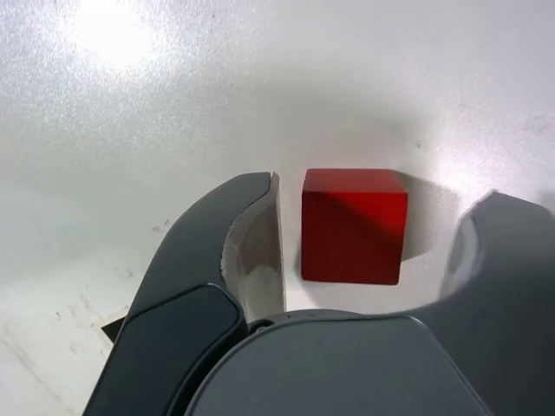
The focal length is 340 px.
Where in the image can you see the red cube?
[355, 226]

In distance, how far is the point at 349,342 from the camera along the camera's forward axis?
5.7 cm

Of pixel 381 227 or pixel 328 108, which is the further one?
pixel 328 108

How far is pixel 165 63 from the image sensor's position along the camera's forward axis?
0.161 metres

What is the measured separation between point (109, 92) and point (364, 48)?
12.5cm

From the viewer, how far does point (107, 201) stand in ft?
0.625

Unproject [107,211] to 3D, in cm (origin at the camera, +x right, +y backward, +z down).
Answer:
(-9.6, -19.3, 0.2)

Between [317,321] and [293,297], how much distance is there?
13.6cm

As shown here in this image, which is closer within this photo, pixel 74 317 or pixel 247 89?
pixel 247 89

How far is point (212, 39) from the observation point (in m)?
0.154

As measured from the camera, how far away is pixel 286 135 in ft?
0.538

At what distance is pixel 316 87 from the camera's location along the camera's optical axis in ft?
0.507

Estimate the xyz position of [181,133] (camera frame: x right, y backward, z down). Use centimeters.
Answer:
(-4.7, -17.1, -3.8)

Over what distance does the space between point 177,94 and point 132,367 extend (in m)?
0.136

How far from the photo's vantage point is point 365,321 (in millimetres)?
60

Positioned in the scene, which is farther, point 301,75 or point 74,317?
point 74,317

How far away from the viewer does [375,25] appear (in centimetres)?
14.3

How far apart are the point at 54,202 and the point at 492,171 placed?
0.233 meters
